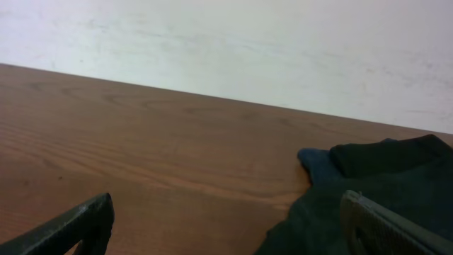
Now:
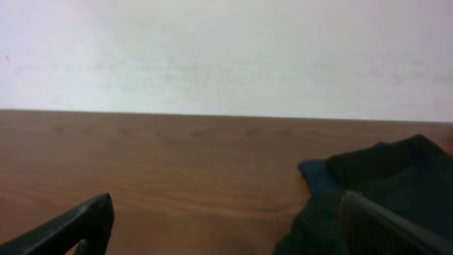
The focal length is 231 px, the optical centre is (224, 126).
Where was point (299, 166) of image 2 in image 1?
[298, 154]
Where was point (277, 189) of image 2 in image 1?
[272, 175]
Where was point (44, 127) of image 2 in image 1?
[18, 82]
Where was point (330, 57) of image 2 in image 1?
[341, 47]
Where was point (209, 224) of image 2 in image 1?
[191, 202]
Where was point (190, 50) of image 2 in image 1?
[193, 19]
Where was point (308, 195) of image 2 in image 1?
[306, 185]
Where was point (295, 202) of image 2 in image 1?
[291, 190]
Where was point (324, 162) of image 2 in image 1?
[326, 152]
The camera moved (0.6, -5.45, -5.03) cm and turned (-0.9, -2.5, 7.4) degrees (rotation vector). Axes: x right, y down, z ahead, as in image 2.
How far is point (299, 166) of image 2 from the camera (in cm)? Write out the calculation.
Same point in image 1: (298, 154)
Lens distortion: small
With the camera's turn undone = (298, 154) rotated by (0.9, 2.5, -7.4) degrees = (312, 140)
Shift in y = 140 - 166 = -26 px
Pixels from centre = 140 - 126 = 14 px
Depth = (focal length * move down - pixels from centre * move ahead) / shift = (231 * (-5.45) - 14 * (-5.03)) / (-26) = (-1258.95 - (-70.42)) / (-26) = -1188.53 / (-26) = 45.7 cm
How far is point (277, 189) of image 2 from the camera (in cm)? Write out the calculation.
Same point in image 1: (272, 175)
Lens distortion: small
With the camera's turn undone = (272, 175) rotated by (0.9, 2.5, -7.4) degrees = (288, 164)
Shift in y = 164 - 189 = -25 px
Pixels from centre = 164 - 126 = 38 px
Depth = (focal length * move down - pixels from centre * move ahead) / shift = (231 * (-5.45) - 38 * (-5.03)) / (-25) = (-1258.95 - (-191.14)) / (-25) = -1067.81 / (-25) = 42.7 cm
